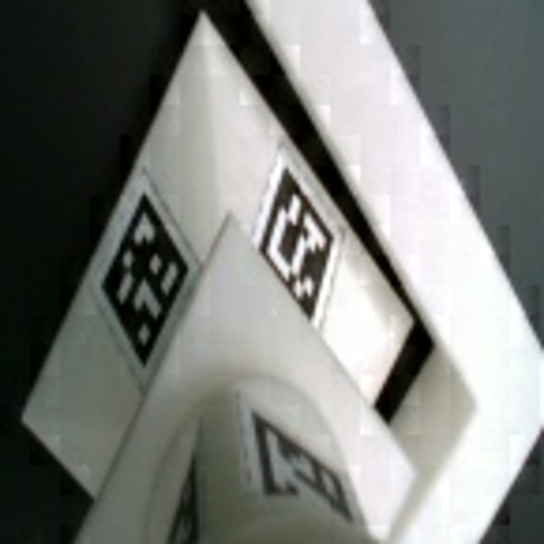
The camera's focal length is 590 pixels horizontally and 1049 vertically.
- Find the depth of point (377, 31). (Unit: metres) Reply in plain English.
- Point (377, 31) is at a depth of 0.157 m.
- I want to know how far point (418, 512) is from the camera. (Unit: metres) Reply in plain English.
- From where the picture was taken, point (418, 512) is about 0.180 m away.
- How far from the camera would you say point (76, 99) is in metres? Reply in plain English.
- In this image, the depth of point (76, 99) is roughly 0.171 m.
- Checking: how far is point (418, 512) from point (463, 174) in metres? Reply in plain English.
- In the real scene, point (418, 512) and point (463, 174) are separated by 0.063 m, point to point.
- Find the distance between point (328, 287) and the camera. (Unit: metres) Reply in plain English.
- Along the camera's viewing axis, point (328, 287) is 0.175 m out.
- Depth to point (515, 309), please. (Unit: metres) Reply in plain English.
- Measured from the camera, point (515, 309) is 0.175 m away.
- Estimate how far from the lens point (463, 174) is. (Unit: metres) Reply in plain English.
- From the lens, point (463, 174) is about 0.194 m away.
